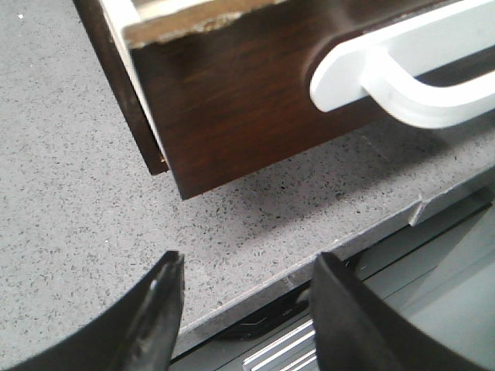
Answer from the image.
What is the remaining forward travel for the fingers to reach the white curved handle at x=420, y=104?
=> Something like 26 millimetres.
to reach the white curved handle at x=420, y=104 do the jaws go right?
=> Yes
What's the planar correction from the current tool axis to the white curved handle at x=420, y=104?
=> Move 57 millimetres to the right and 48 millimetres up.
